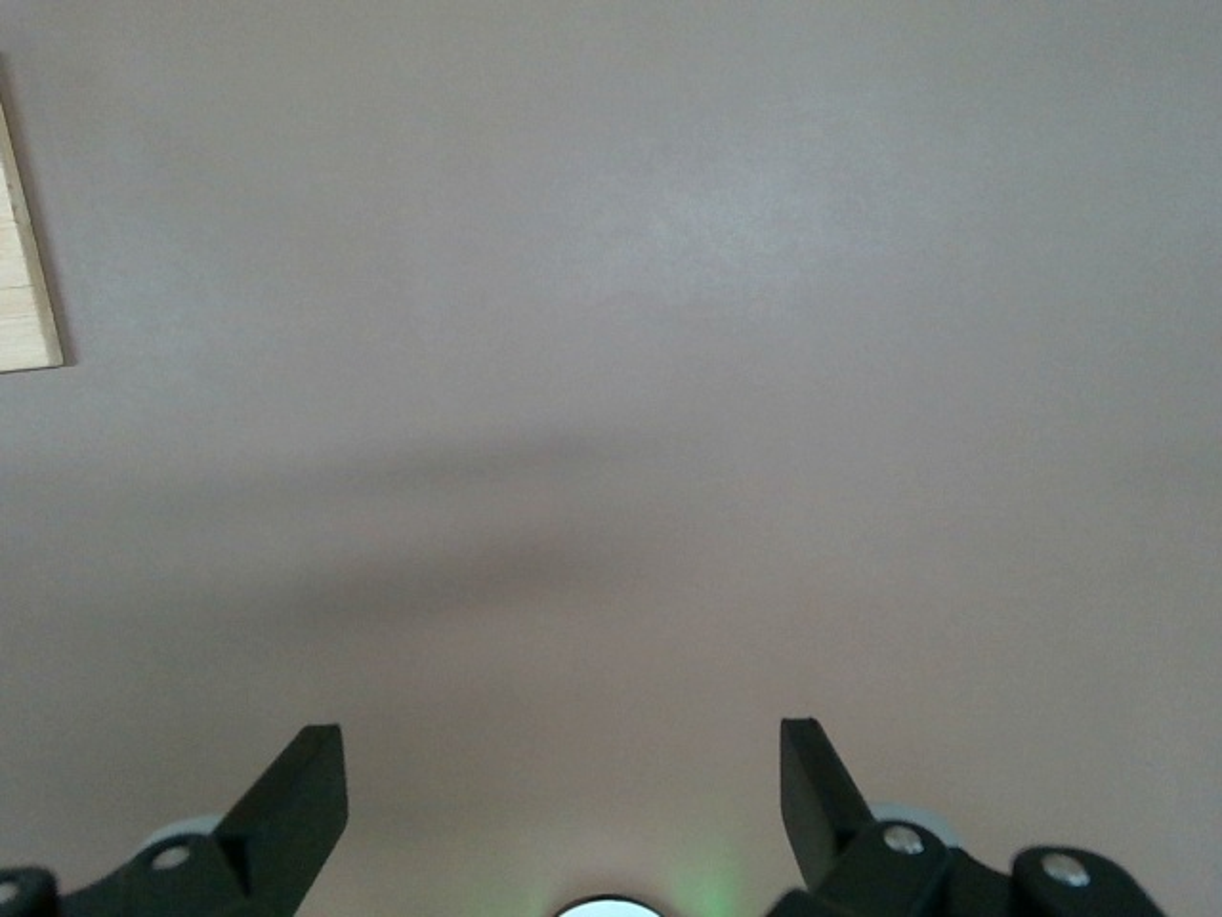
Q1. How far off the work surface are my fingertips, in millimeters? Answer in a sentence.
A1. The drop is 461mm.

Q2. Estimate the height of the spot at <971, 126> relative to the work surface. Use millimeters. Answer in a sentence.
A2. It's 0mm up.

